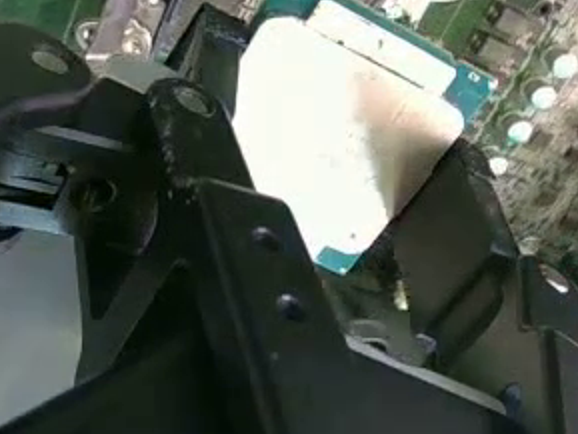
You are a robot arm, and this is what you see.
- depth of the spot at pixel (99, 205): 111 millimetres.
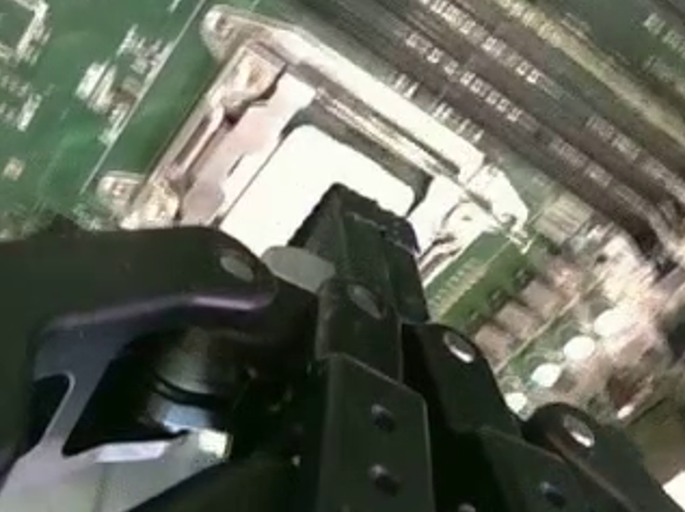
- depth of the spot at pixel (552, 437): 119 millimetres.
